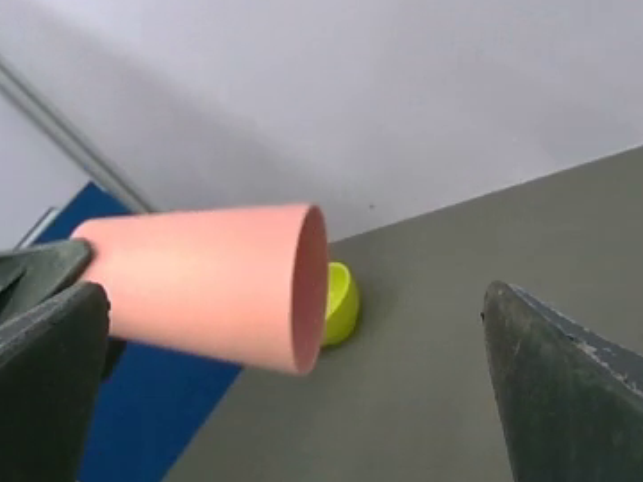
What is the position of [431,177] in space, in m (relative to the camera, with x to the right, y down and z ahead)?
(0.138, -0.081, 0.882)

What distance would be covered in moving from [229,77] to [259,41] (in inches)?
2.92

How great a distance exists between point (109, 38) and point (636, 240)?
2.167 feet

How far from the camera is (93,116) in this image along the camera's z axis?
3.259ft

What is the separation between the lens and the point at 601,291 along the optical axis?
65.4cm

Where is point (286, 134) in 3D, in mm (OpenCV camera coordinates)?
(-45, -139, 904)

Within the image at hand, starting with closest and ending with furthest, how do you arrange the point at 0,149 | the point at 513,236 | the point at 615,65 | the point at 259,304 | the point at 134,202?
the point at 259,304, the point at 615,65, the point at 513,236, the point at 0,149, the point at 134,202

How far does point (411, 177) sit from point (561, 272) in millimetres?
254

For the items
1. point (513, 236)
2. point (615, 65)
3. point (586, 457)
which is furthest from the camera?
point (513, 236)

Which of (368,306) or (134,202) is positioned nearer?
(368,306)

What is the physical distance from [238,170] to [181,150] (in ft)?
0.289

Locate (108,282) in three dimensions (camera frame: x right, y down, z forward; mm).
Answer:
(-105, 20, 344)

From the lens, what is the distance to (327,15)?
2.486 feet

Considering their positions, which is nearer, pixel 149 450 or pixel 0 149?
pixel 149 450

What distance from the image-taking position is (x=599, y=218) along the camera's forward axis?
0.718m

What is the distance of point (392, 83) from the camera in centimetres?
79.7

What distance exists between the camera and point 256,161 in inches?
37.72

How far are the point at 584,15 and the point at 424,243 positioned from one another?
1.092 ft

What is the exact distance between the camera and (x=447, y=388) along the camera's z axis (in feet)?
2.271

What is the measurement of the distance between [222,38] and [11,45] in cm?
33.0

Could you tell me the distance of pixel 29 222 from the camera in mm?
962

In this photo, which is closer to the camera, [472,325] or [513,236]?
[472,325]

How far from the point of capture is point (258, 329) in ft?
1.043
